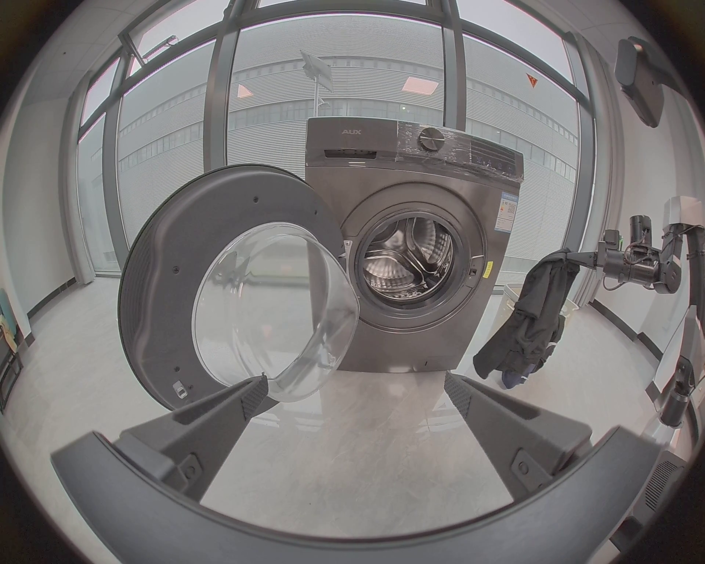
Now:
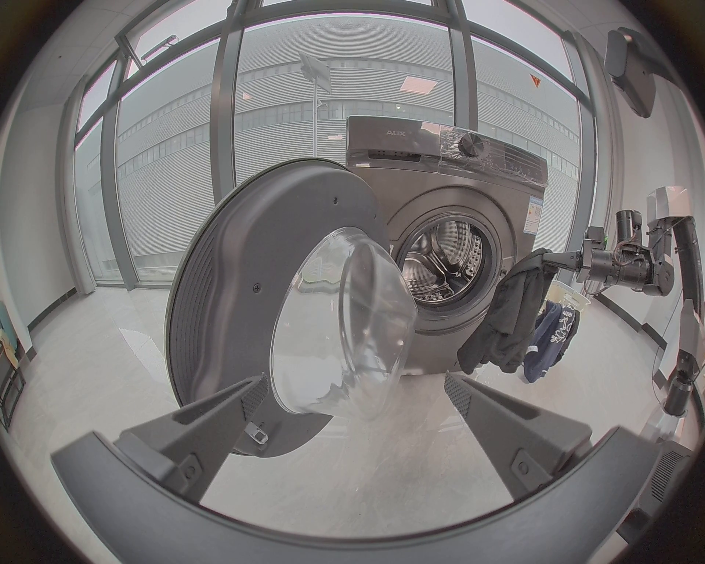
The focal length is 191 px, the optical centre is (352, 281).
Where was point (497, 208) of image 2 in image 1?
[464, 204]
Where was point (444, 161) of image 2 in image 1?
[402, 157]
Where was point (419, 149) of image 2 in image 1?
[377, 147]
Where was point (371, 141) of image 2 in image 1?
[328, 140]
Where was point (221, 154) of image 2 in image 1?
[213, 151]
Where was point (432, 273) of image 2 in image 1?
[409, 271]
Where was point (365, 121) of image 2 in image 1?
[322, 121]
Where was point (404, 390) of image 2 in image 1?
[371, 387]
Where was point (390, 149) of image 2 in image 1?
[346, 148]
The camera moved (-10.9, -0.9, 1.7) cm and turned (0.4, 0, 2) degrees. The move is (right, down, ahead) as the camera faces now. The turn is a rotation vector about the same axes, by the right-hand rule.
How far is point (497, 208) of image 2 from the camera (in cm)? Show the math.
In image 1: (464, 204)
Lens distortion: too large to triangulate
Depth by eye ≈ 41.8 cm
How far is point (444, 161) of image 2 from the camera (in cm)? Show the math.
In image 1: (402, 157)
Lens distortion: too large to triangulate
Depth by eye ≈ 37.0 cm
